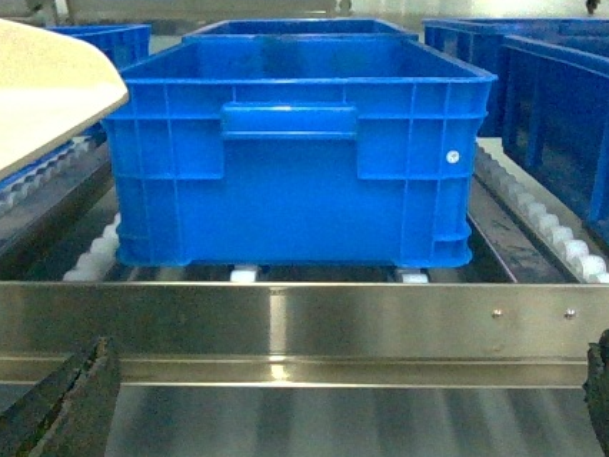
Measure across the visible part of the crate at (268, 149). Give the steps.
Actual size ≈ 29.9 cm
Opposite edges: (110, 149), (473, 151)
Size in the image = sqrt((473 - 110)^2 + (151 - 149)^2) = 363 px
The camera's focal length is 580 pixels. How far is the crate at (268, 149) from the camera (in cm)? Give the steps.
Distance = focal length * actual size / size in the image = 580 * 29.9 / 363 = 47.8 cm
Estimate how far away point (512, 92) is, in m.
0.86
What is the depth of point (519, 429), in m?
0.80
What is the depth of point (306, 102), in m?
0.45
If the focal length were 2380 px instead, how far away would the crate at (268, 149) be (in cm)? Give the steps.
Distance = focal length * actual size / size in the image = 2380 * 29.9 / 363 = 196.0 cm
